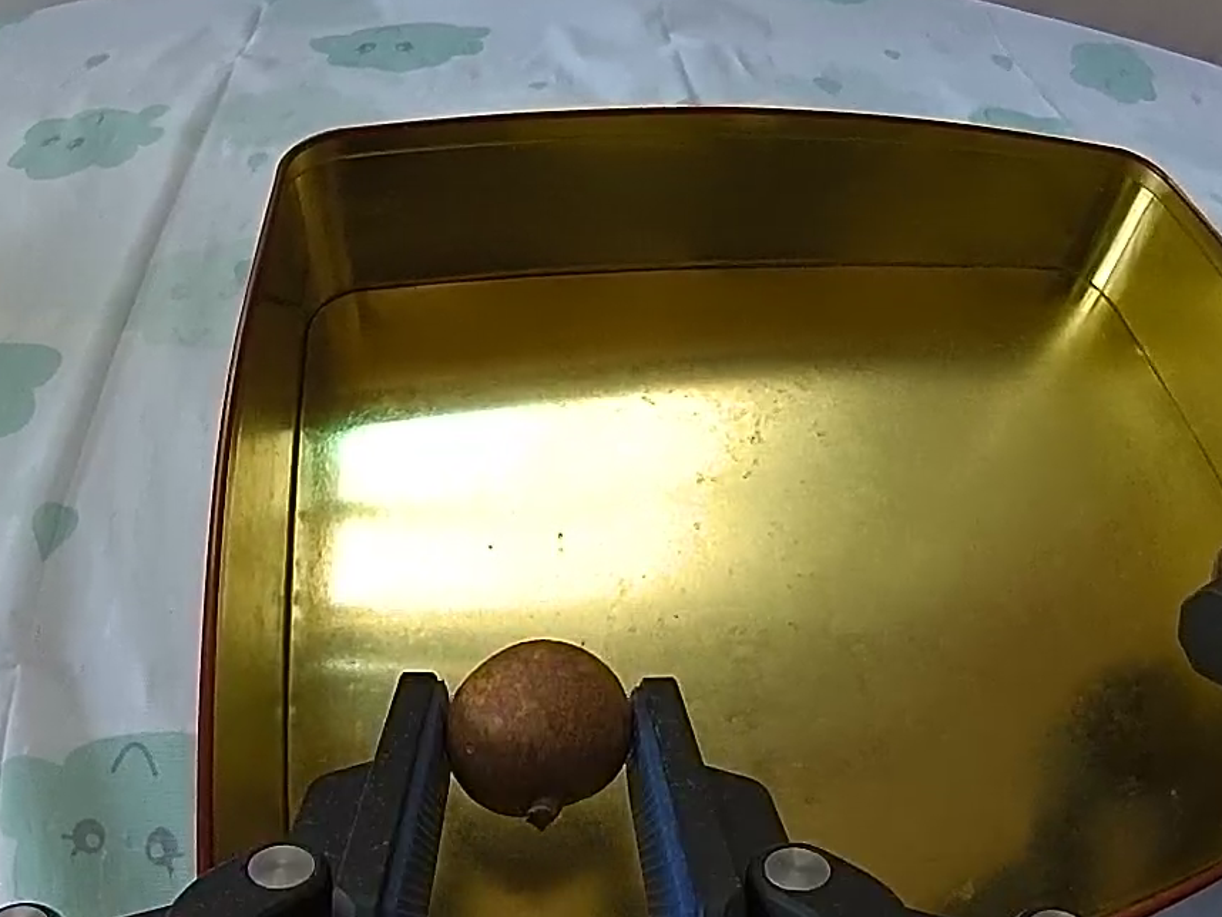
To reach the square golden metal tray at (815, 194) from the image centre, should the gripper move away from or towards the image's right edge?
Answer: Towards
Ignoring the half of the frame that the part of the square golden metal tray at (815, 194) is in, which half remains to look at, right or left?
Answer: Left
